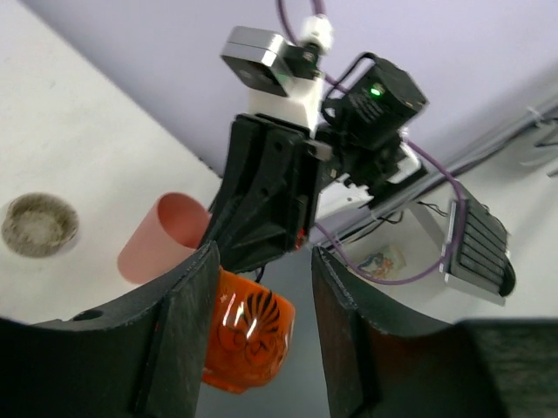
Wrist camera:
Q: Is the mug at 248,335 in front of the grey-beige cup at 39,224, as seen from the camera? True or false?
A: True
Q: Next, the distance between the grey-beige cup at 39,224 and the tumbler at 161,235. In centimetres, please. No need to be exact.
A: 16 centimetres
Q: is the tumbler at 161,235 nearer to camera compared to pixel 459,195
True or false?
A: True
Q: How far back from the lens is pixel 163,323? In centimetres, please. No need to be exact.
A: 8 centimetres
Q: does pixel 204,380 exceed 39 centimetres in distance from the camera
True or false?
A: False
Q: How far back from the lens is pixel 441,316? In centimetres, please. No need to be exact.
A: 100 centimetres
